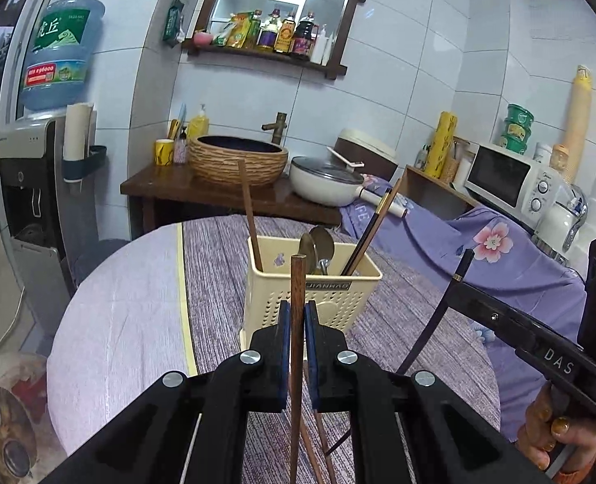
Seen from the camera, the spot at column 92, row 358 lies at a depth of 21.6 centimeters.
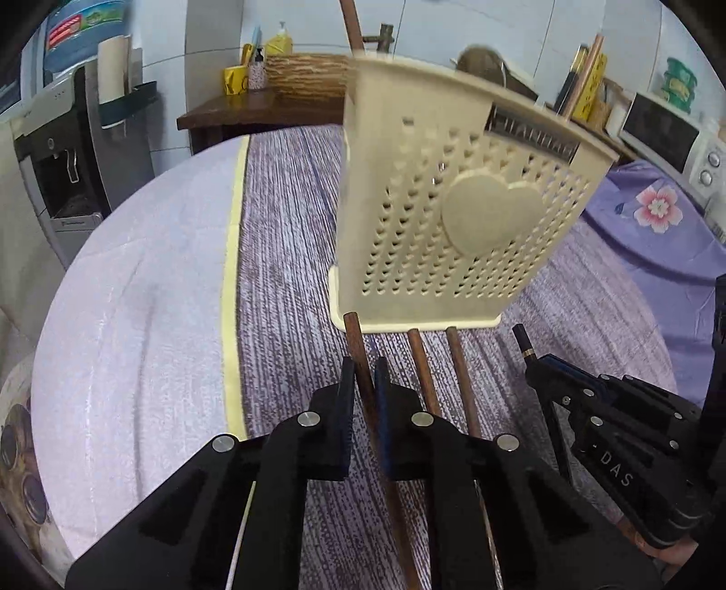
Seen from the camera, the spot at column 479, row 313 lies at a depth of 18.6 centimeters.
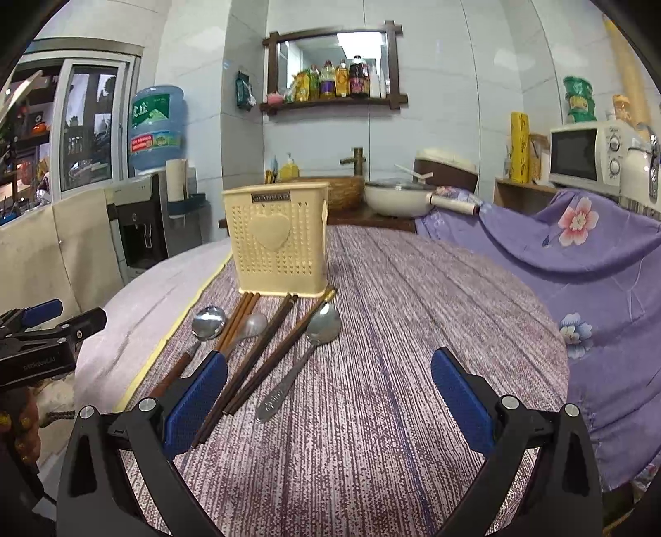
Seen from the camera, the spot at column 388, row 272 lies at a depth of 43.2 centimeters.
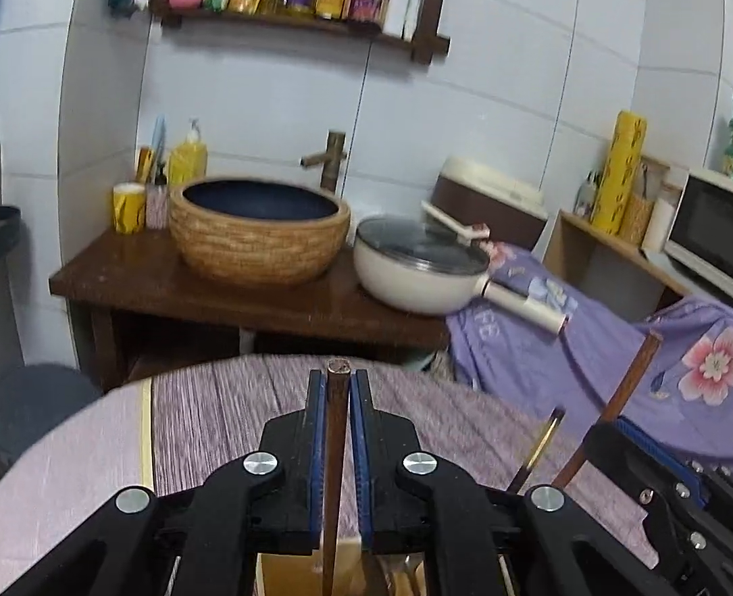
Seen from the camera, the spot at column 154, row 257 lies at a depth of 79.7 centimeters.
